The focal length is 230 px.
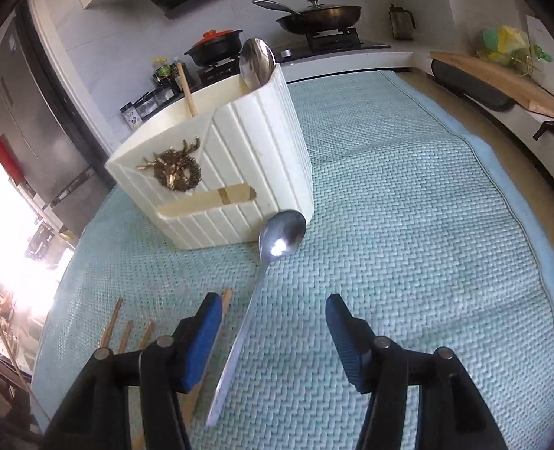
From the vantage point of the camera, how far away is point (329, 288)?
15.8cm

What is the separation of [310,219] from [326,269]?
0.052m

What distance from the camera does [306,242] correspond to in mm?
192

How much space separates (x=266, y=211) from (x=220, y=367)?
0.124m

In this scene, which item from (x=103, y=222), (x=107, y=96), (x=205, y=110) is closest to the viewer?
(x=205, y=110)

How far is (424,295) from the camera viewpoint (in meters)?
0.129

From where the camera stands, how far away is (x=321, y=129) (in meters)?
0.317

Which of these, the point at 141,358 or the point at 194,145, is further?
the point at 194,145

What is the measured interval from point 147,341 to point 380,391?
20.1 centimetres

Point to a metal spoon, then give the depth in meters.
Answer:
(261,277), 0.175 meters

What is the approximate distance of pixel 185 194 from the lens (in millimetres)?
167

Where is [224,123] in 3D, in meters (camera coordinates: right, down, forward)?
(-0.030, -0.060, 0.121)

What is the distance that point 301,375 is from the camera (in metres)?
0.122

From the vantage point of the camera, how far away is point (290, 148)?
153 mm

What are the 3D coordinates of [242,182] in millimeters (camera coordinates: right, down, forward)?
(-24, -29, 156)

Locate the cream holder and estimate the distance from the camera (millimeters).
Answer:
(261, 158), 142 millimeters

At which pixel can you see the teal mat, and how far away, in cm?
(424, 240), 15.5 cm

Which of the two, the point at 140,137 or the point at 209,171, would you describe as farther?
the point at 140,137

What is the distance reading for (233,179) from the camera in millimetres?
153

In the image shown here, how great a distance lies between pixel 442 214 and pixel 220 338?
21.4 centimetres
